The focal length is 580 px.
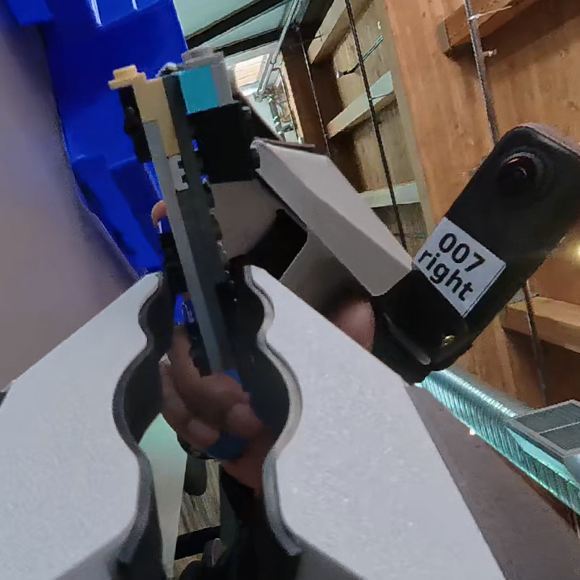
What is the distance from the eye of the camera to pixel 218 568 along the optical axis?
0.323 meters

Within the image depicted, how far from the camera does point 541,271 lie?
203.05 inches

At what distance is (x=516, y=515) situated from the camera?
0.077 metres

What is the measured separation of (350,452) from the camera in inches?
3.28

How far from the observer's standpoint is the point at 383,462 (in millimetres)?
82
